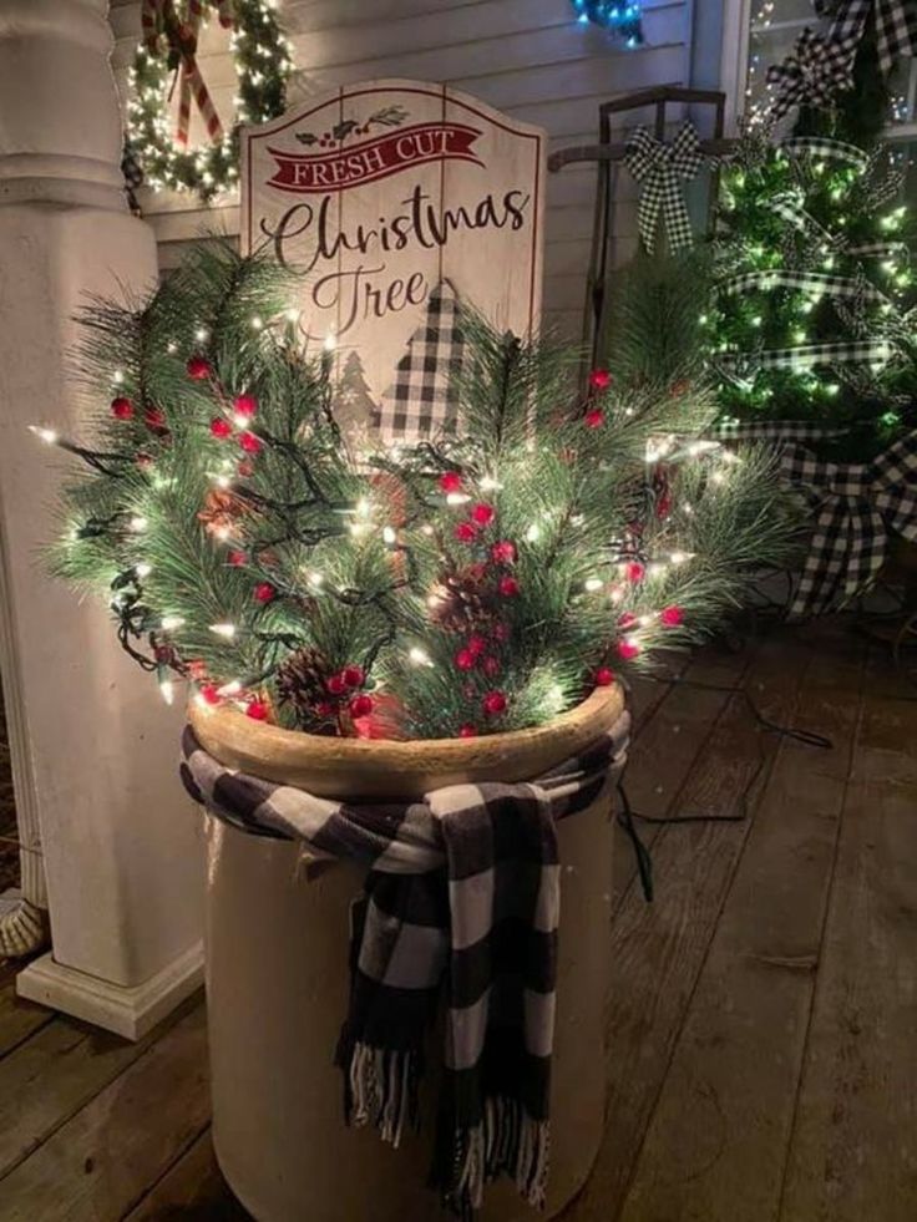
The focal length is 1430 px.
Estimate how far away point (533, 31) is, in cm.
373.9
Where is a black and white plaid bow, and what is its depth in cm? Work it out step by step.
Position in the image: (664, 183)
Edges: (660, 141), (672, 249)
Apparent size = sqrt((672 - 660)**2 + (249 - 141)**2) = 109 px
Actual size ~ 26.4 cm
Distance from the camera = focal length * actual size / apparent size = 1430 * 26.4 / 109 = 346.3 cm
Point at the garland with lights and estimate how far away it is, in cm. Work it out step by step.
Position in the image: (404, 523)
Edges: (67, 480), (778, 561)
Apparent size = sqrt((778 - 67)**2 + (561 - 480)**2) = 716 px
Actual size ~ 66.6 cm
Distance from the camera = focal length * actual size / apparent size = 1430 * 66.6 / 716 = 133.0 cm
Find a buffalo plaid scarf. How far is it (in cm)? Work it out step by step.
Position in the image: (444, 944)
Edges: (406, 806), (526, 1198)
Apparent size = sqrt((526 - 406)**2 + (1198 - 806)**2) = 410 px
Actual size ~ 35.6 cm
Distance from the camera = focal length * actual size / apparent size = 1430 * 35.6 / 410 = 124.2 cm
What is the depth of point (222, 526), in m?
1.340
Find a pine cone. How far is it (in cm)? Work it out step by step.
Position in the image: (303, 682)
Edges: (300, 718), (307, 645)
Apparent size = sqrt((307 - 300)**2 + (718 - 645)**2) = 73 px
Actual size ~ 6.5 cm
Distance from the camera = focal length * actual size / apparent size = 1430 * 6.5 / 73 = 127.3 cm
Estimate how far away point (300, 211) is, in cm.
154.0
